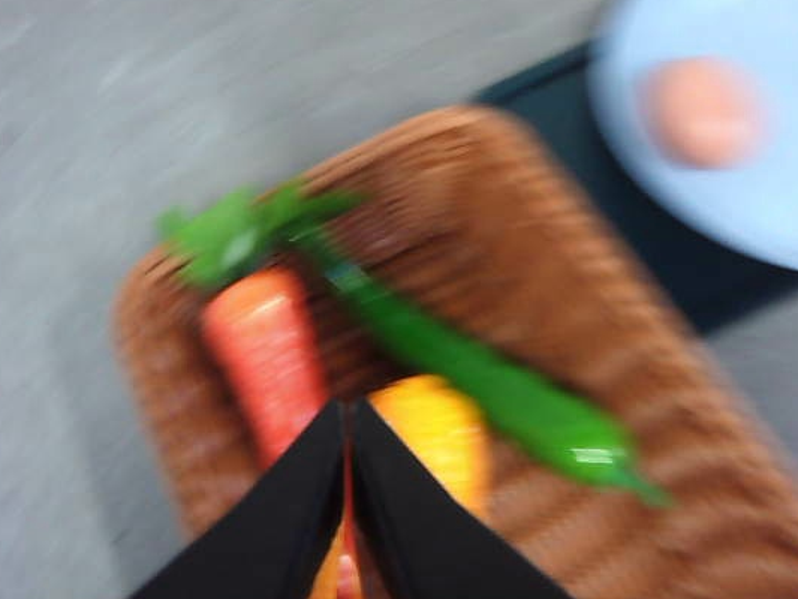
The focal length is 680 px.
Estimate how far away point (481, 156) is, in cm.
30.6
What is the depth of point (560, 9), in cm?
39.8
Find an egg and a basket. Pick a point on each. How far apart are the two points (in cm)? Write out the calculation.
Egg: at (701, 107), depth ≈ 32.4 cm
Basket: at (472, 222), depth ≈ 33.1 cm
Difference in the image plane ≈ 12.0 cm
Depth difference = 33.1 − 32.4 = 0.7 cm
Total distance = √(difference in the image plane² + depth difference²) = √(12.0² + 0.7²) = 12.0 cm
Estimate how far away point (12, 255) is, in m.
0.390
